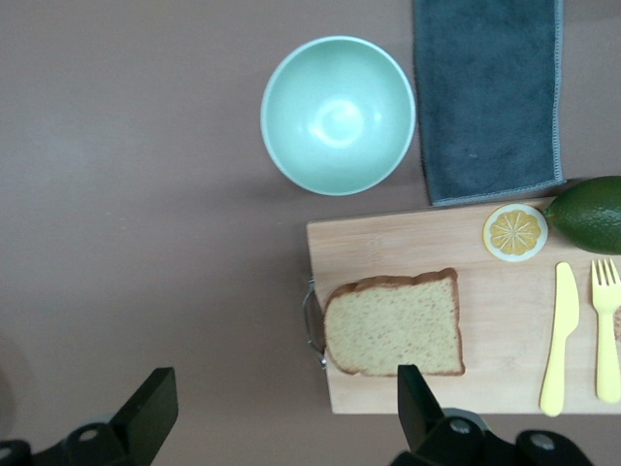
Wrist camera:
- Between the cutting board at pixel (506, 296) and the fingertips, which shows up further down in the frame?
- The fingertips
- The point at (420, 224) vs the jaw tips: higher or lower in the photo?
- Higher
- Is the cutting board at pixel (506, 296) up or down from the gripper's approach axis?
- Down
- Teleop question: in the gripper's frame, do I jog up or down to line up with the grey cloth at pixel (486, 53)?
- Up
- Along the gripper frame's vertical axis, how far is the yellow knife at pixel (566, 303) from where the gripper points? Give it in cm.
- Down by 3.4 centimetres
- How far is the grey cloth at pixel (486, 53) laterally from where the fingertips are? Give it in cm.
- Right by 17.0 centimetres
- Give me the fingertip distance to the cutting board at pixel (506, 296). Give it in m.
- 0.305 metres
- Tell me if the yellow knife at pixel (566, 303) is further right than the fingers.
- Yep
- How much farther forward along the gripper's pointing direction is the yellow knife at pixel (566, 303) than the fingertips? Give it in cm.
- 20.6 centimetres
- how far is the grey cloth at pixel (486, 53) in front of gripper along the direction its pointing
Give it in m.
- 0.197 metres
